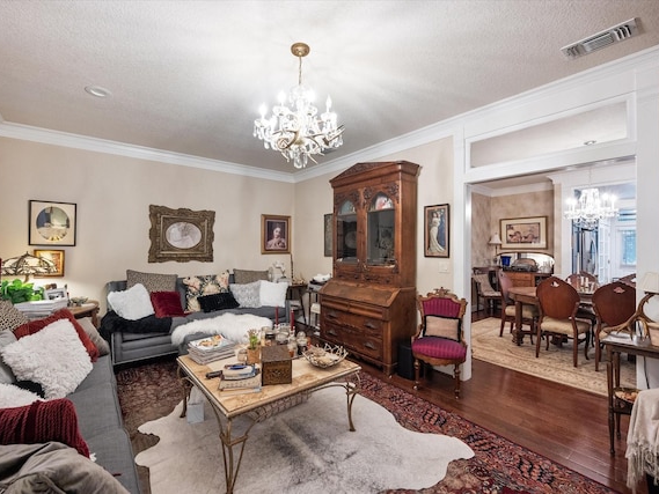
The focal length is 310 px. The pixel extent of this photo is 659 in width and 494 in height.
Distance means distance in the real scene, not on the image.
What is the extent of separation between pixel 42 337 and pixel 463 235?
144 inches

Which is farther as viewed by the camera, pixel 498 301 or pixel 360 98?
pixel 498 301

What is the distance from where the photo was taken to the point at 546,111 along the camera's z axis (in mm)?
2826

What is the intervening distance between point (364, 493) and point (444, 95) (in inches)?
123

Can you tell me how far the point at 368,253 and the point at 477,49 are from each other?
235 cm

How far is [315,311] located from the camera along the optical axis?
4.82 meters

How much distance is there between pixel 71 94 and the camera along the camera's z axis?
276 centimetres

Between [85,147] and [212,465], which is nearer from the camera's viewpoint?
[212,465]

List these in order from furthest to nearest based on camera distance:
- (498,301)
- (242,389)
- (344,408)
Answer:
(498,301) → (344,408) → (242,389)

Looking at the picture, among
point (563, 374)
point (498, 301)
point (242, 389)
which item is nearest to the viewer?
point (242, 389)

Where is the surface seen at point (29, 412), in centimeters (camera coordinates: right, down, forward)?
(-94, 52, 94)

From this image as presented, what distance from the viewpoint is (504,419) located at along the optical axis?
2.64 m

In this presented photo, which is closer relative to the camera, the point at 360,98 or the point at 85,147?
the point at 360,98

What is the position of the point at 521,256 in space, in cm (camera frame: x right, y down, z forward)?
(437, 21, 733)

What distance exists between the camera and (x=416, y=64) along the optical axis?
94.2 inches

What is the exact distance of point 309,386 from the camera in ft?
6.74

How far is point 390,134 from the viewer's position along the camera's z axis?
3.88 m

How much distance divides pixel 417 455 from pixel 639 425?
1.22 meters

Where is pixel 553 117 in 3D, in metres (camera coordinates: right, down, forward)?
(1.93, -1.12, 2.79)

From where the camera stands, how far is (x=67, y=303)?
130 inches

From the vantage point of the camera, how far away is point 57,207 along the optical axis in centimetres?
371

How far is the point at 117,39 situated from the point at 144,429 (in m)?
2.80

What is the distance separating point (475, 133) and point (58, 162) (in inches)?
192
